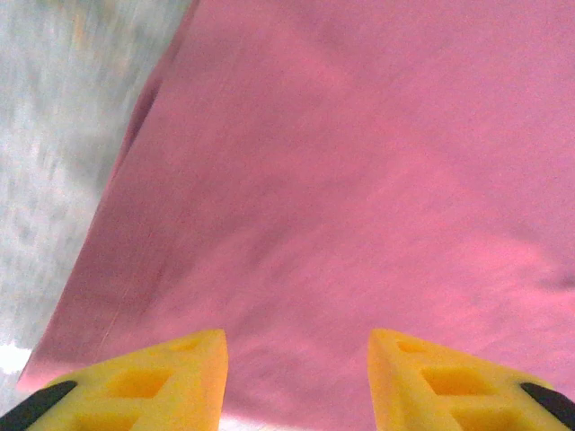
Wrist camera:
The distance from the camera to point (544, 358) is 7.7 in.
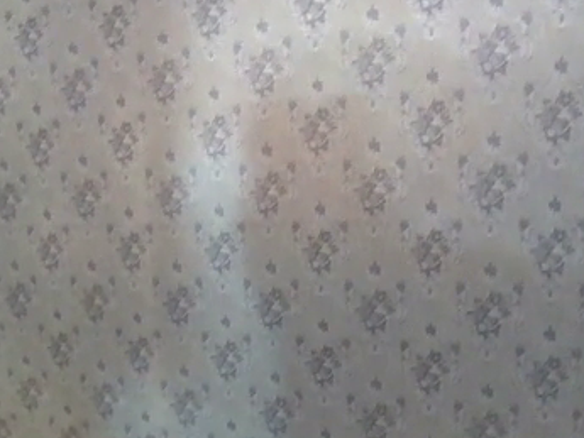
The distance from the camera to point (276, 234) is 29.1 in.
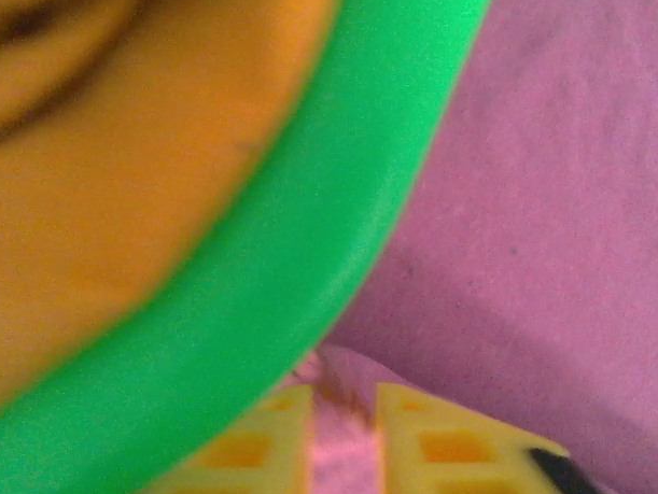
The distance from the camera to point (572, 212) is 7.3 in.
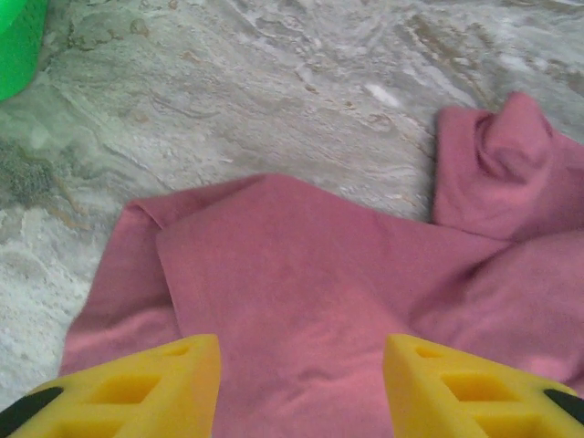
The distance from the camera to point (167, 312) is 9.0 in.
